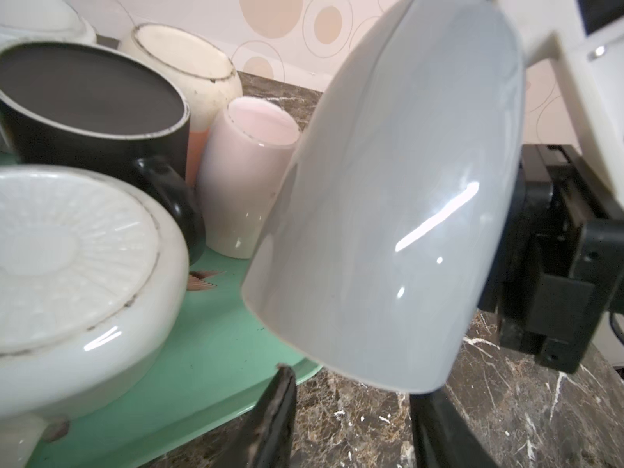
If the black mug at pixel x=88, y=111 were slid right in the camera's view with the gripper held still, would the two get closer?
=> yes
In an upside-down mirrored copy of this picture, flipped only top to bottom, which half holds the black mug at pixel x=88, y=111: left or right?
=> left
Which vertical rule-of-thirds line is the green tray at pixel x=208, y=377 nearer to: left or right?
=> left
